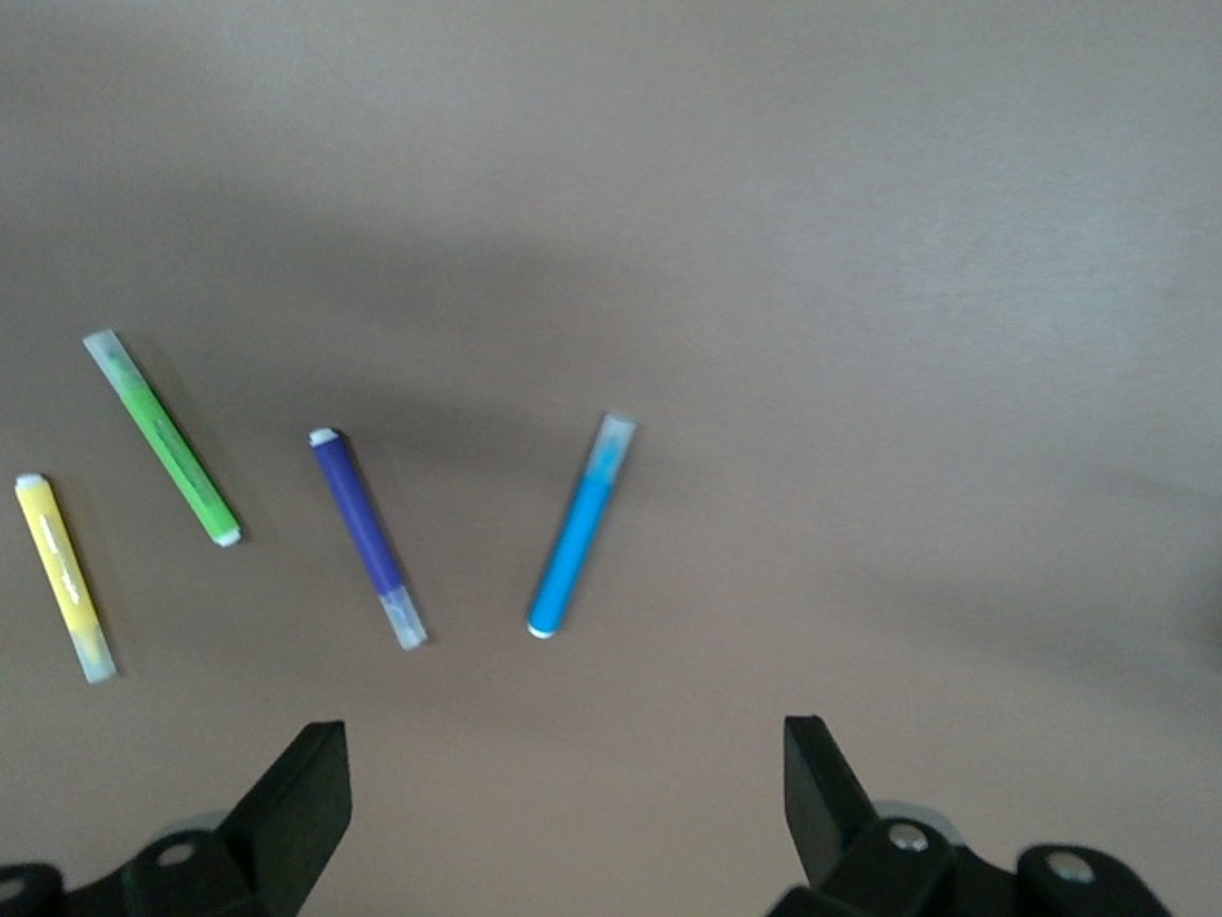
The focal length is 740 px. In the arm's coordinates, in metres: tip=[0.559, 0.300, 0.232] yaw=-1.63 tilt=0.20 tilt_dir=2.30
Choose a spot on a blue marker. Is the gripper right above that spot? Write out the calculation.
Blue marker: pixel (617, 428)
Spot straight below the gripper: (652, 462)
Gap right in the picture: about -0.018 m
Gap up in the picture: about 0.018 m
Picture right, in the arm's axes = (cos(yaw), sin(yaw)) = (cos(-1.63), sin(-1.63)) = (-0.059, -0.998)
Picture up, in the arm's axes = (-sin(yaw), cos(yaw)) = (0.998, -0.059)
Move = gap right * picture right + gap up * picture up = -0.018 * (-0.059, -0.998) + 0.018 * (0.998, -0.059) = (0.019, 0.017) m
Goal = tip + move = (0.559, 0.300) + (0.019, 0.017) = (0.578, 0.317) m
Length of the move = sqrt(0.019^2 + 0.017^2) = 0.025 m
Lined up (within 0.02 m)? 0.025 >= 0.02, so no
